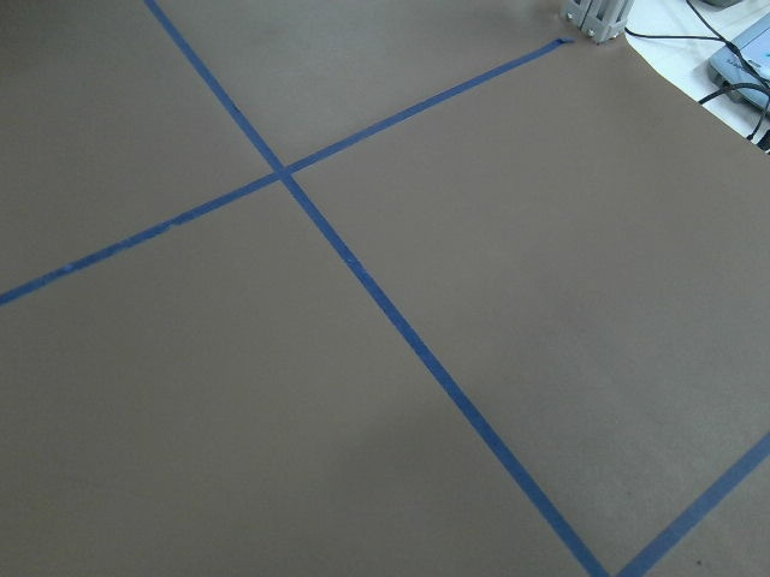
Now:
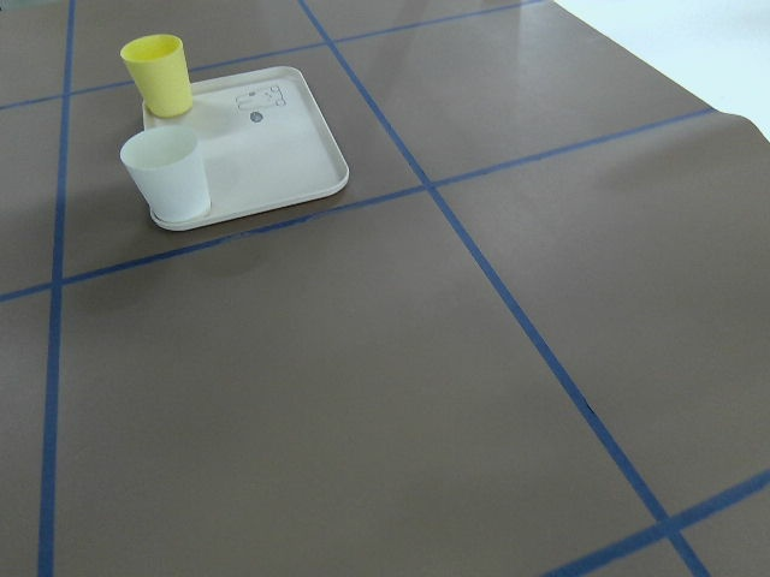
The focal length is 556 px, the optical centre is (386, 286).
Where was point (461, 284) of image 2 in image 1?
[136, 32]
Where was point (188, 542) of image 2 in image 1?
out of view
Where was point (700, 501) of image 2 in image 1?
[311, 156]
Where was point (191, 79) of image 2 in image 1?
out of view
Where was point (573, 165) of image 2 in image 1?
out of view
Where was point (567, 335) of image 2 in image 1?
[226, 61]
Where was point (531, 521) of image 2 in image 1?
[177, 186]
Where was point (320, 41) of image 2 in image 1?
out of view
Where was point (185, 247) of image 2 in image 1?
out of view
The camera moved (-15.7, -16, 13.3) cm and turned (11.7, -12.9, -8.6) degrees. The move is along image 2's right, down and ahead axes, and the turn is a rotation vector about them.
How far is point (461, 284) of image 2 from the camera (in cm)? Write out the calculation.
Same point in image 1: (136, 32)
Lens distortion: small
Corrected for the turn = (136, 32) rotated by (-11.7, 12.9, 8.6) degrees = (313, 149)
Disparity in x = 313 - 461 = -148 px
Pixels from centre = 313 - 386 = -73 px
Depth = (focal length × move right - pixels from centre × move ahead) / disparity = (556 × (-15.7) - (-73) × 13.3) / (-148) = (-8729.2 - (-970.9)) / (-148) = -7758.3 / (-148) = 52.4 cm
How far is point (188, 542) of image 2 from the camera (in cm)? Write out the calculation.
Same point in image 1: out of view, so can't triangulate
Depth by eye ≈ 37.5 cm
